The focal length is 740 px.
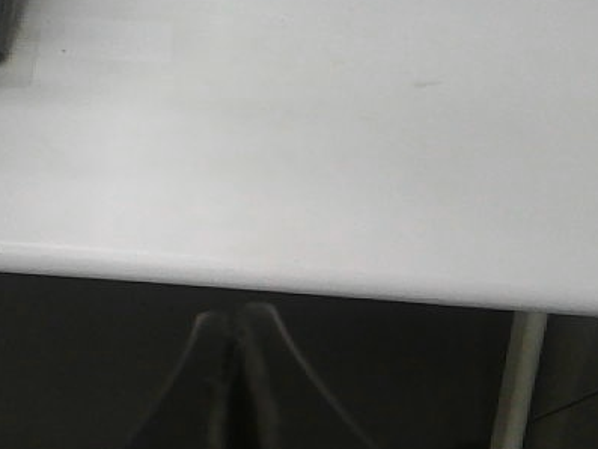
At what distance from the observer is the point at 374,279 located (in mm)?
373

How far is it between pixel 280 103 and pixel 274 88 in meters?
0.010

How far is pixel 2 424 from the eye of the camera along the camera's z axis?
37.93 inches

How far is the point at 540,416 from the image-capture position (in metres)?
0.864

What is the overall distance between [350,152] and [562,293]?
12.5cm

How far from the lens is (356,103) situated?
413mm

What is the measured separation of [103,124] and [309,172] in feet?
0.369

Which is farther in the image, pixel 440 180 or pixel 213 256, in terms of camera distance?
pixel 440 180

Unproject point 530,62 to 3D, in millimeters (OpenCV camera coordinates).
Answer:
(135, -95, 444)

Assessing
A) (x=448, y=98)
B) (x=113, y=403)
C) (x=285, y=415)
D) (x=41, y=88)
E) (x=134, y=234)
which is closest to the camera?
(x=285, y=415)

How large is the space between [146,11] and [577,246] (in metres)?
0.266

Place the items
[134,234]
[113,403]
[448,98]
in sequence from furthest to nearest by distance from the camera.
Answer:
[113,403] → [448,98] → [134,234]

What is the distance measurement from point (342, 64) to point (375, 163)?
66mm

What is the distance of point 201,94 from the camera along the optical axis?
0.400 meters

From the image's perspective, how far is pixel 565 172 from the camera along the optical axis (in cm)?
41.5

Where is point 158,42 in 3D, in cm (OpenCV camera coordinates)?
(-7.9, -10.3, 41.0)

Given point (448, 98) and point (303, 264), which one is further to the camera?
point (448, 98)

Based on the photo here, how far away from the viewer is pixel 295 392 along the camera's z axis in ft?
0.290

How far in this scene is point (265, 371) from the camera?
9.3 centimetres

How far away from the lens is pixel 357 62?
42.5cm

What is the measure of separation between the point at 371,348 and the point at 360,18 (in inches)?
21.75

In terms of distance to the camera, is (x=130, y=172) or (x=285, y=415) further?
(x=130, y=172)

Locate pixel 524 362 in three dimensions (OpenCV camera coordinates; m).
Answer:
(0.230, 0.139, 0.806)
